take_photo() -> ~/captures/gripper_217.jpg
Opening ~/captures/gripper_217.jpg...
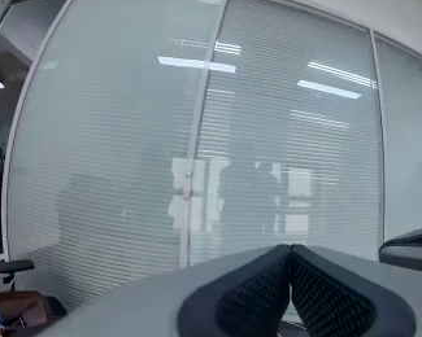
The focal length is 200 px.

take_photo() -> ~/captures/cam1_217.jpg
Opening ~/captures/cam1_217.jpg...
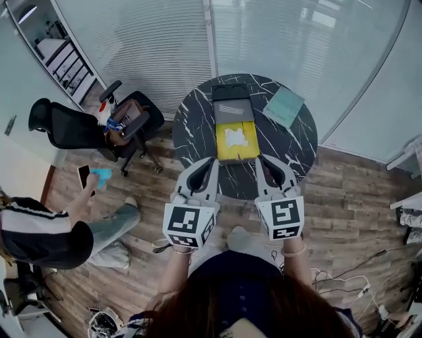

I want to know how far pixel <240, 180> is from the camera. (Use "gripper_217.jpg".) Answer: around 92 cm
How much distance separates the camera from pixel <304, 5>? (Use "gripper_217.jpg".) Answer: around 97 cm
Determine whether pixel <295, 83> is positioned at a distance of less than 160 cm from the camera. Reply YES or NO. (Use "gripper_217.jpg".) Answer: YES
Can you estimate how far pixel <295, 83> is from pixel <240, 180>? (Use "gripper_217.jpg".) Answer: around 61 cm
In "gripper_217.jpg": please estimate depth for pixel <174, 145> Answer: around 95 cm
